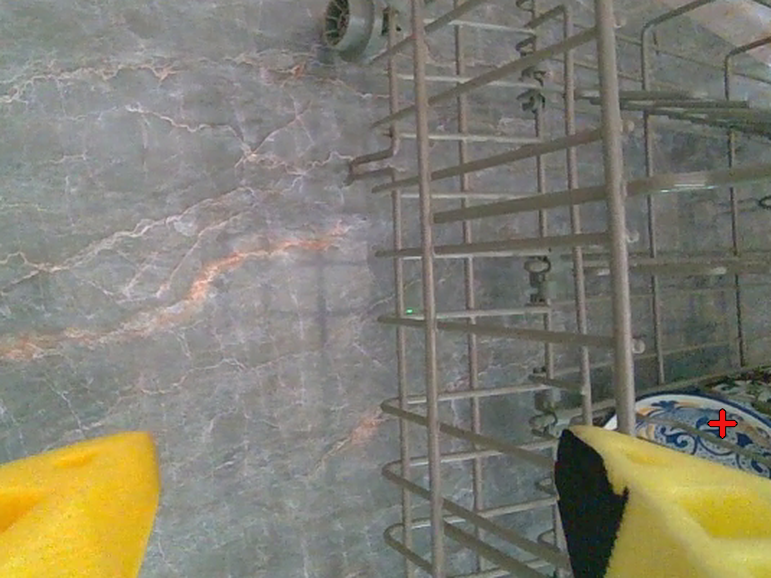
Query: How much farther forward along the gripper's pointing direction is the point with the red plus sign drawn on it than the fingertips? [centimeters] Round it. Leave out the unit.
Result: 19
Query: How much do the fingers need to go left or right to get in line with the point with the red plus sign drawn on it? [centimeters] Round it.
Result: right: 22
